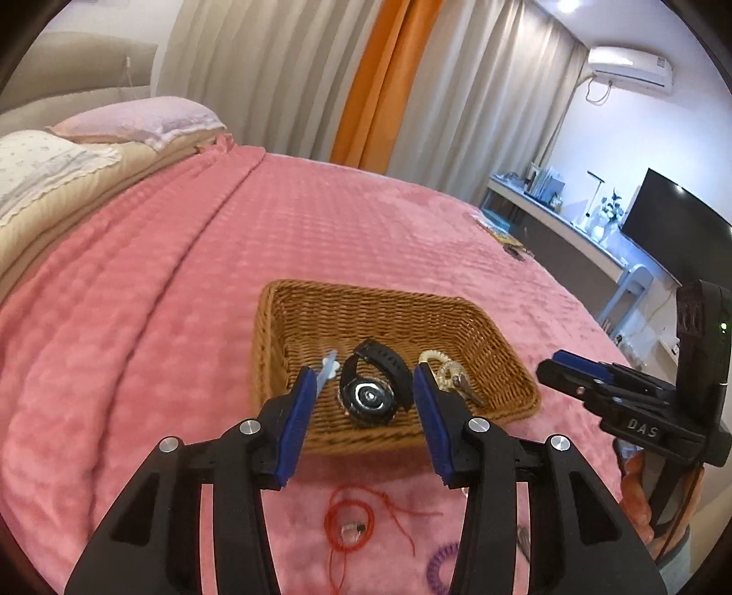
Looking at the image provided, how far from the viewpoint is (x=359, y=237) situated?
0.59 meters

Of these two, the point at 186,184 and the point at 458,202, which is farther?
the point at 458,202

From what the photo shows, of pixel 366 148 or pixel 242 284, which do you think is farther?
pixel 366 148

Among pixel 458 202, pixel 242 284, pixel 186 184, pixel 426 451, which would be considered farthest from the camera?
pixel 458 202

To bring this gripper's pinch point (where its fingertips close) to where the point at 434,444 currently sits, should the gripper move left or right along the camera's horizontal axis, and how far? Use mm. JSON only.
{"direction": "right", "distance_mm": 22}

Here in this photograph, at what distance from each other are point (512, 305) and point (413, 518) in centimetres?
48.9

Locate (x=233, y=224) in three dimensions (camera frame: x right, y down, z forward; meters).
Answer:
(-0.255, -0.152, 0.485)

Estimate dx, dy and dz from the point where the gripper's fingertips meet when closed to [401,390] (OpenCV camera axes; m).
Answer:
(0.028, 0.033, 0.081)

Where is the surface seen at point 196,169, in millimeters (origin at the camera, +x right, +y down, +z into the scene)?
(-501, -396, 655)

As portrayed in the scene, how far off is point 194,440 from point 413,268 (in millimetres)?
464

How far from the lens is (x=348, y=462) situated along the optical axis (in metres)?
0.21

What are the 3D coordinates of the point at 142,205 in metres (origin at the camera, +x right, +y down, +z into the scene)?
(-0.452, -0.197, 0.410)

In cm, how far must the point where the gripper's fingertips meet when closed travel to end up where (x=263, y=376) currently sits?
10.1

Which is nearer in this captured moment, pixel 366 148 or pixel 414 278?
pixel 414 278

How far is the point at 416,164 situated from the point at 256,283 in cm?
187.3

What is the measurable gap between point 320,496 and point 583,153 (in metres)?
2.60

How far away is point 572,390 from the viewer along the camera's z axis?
5.59 inches

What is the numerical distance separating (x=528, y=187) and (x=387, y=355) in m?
2.42

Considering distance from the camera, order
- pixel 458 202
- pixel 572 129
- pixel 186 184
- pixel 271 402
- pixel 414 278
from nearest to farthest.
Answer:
pixel 271 402 < pixel 414 278 < pixel 186 184 < pixel 458 202 < pixel 572 129

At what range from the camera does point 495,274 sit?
66.0cm

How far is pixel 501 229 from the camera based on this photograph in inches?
46.18

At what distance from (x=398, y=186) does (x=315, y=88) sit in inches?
38.95

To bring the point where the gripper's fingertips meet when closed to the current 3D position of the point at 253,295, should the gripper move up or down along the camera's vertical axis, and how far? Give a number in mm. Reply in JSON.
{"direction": "up", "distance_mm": 45}

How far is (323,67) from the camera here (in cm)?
131.4

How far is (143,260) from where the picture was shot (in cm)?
30.7

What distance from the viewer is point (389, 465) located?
22.2 centimetres

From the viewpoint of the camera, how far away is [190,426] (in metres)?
0.19
